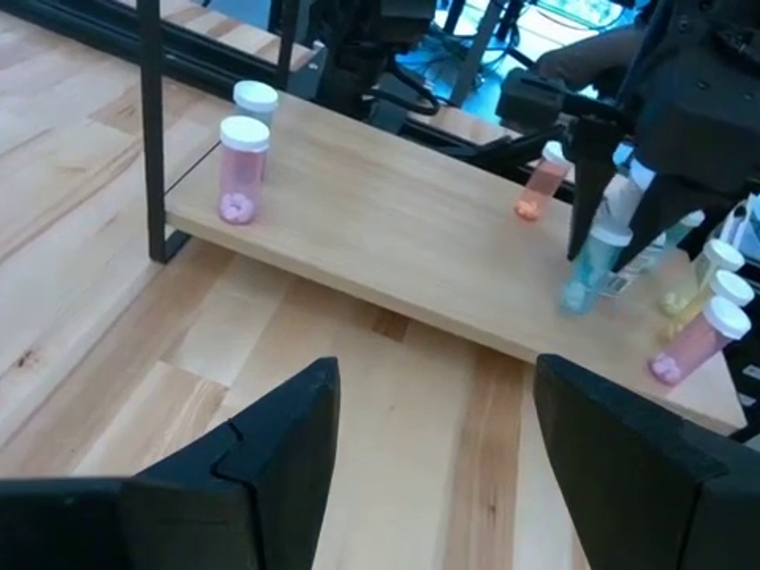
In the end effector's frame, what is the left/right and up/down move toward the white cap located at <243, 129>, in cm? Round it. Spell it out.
left by nine centimetres; up by four centimetres
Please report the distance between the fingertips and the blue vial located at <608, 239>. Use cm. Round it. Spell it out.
twenty-four centimetres
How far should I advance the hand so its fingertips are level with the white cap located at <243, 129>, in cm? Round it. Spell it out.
twenty centimetres
